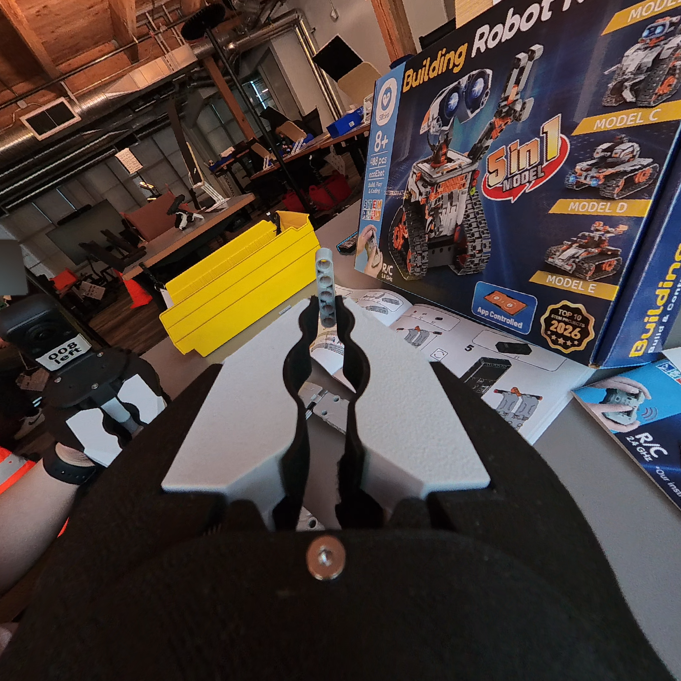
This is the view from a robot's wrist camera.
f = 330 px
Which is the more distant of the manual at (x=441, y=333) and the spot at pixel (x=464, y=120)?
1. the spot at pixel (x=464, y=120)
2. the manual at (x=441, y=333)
2. the manual at (x=441, y=333)
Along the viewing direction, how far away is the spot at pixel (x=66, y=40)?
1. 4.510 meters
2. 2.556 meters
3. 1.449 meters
1. 4.510 meters
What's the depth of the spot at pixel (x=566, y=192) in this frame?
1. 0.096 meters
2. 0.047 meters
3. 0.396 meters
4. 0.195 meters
4. 0.195 meters
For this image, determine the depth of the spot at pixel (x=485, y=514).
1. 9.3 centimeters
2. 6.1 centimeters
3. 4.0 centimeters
2. 6.1 centimeters
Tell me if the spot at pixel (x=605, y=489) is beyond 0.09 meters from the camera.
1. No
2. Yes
2. Yes
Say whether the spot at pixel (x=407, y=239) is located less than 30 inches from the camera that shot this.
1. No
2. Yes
2. Yes
